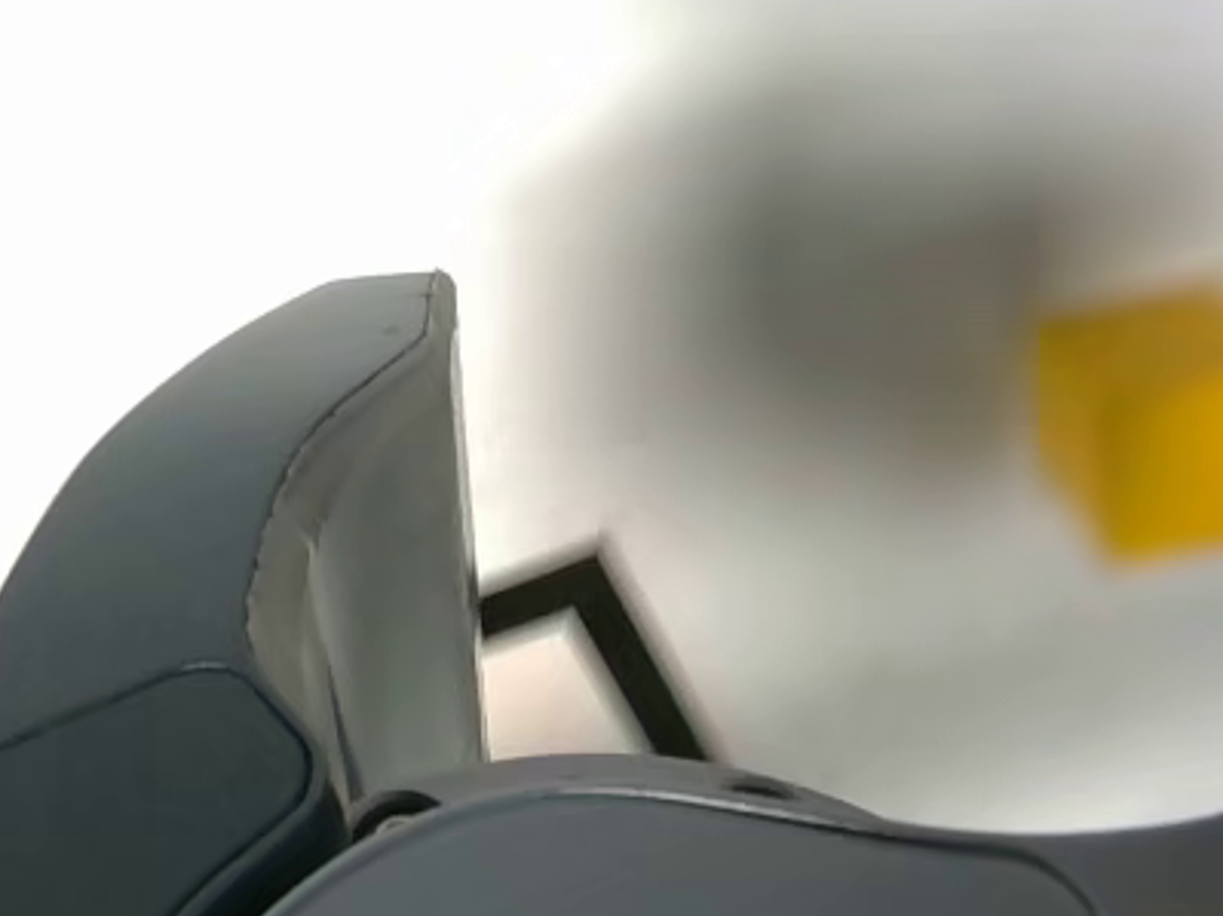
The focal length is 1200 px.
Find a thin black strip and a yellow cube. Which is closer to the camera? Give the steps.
Thin black strip: pixel (577, 586), depth: about 30.4 cm
Yellow cube: pixel (1175, 402), depth: about 23.0 cm
Compare the depths: 23.0 < 30.4
Closer to the camera: yellow cube
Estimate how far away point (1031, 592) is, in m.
0.294
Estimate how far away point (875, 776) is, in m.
0.324
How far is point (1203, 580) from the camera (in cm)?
28.8
